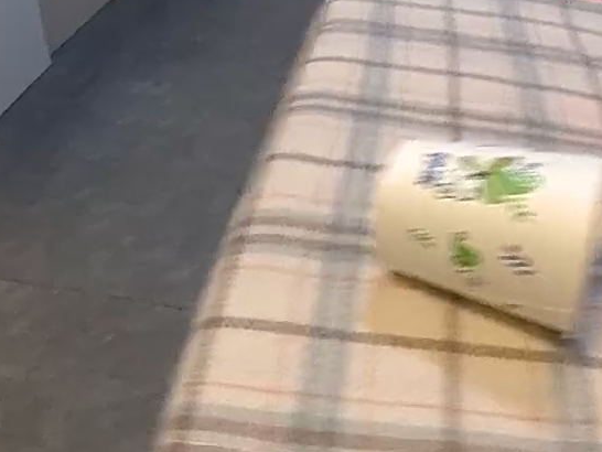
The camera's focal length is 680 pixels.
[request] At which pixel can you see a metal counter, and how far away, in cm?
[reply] metal counter not found
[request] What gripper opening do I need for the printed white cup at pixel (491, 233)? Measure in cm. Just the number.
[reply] 5.8
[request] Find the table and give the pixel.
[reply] (367, 428)
